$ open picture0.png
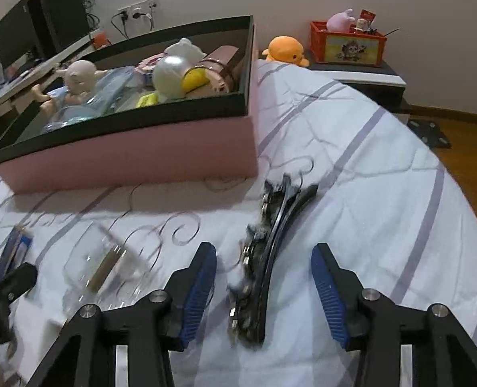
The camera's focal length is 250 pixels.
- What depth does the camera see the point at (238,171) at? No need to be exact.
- 155 millimetres.
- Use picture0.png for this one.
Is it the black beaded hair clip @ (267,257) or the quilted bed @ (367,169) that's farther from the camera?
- The quilted bed lies farther out.
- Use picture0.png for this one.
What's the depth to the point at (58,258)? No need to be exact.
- It's about 137 millimetres away.
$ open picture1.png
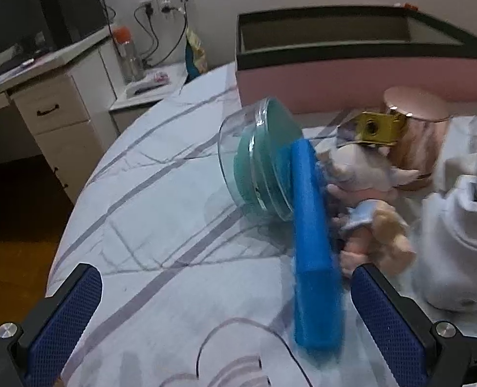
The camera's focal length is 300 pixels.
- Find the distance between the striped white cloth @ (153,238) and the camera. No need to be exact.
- Its depth is about 164 millimetres.
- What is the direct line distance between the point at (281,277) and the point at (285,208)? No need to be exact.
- Roughly 33 millimetres.
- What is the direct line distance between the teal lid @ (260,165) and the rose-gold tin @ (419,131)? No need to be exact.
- Estimated: 94 millimetres.
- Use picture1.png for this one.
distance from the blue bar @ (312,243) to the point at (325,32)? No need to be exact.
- My estimate is 394 millimetres.
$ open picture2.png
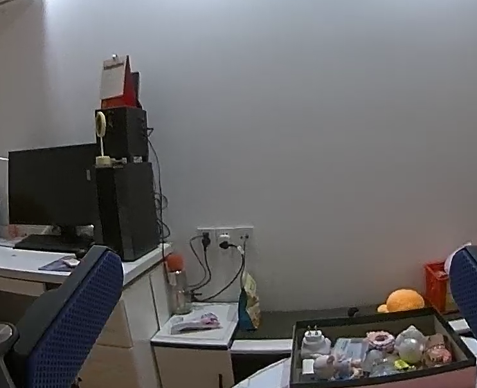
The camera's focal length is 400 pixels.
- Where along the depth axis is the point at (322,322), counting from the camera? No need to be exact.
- The depth is 737 millimetres.
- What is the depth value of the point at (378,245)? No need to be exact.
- 1605 millimetres or so.
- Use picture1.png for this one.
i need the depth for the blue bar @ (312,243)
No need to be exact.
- Depth: 115 millimetres.
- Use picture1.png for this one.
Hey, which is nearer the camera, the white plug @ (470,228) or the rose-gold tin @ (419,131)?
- The white plug, it seems.
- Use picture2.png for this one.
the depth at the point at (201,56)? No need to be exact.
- I'd estimate 1665 millimetres.
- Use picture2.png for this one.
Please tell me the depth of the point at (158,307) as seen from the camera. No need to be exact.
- I'd say 1517 millimetres.
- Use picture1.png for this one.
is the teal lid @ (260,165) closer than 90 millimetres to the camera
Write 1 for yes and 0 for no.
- 0
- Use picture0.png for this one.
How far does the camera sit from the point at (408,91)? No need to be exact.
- It's roughly 1162 millimetres from the lens.
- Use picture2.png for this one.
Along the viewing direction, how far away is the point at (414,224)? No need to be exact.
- The camera is 1572 millimetres from the point at (414,224).
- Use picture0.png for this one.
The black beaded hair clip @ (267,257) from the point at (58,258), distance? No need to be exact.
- ~146 millimetres
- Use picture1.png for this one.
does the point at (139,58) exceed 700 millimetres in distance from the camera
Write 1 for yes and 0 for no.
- 1
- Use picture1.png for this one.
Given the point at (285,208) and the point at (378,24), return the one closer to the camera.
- That's the point at (285,208).
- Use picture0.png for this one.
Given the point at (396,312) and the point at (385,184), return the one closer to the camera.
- That would be the point at (396,312).
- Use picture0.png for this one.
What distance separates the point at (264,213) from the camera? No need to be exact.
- 135 millimetres.
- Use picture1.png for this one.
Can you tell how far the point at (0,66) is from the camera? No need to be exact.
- The point at (0,66) sits about 1129 millimetres away.
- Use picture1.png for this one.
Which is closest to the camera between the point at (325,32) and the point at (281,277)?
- It's the point at (281,277).
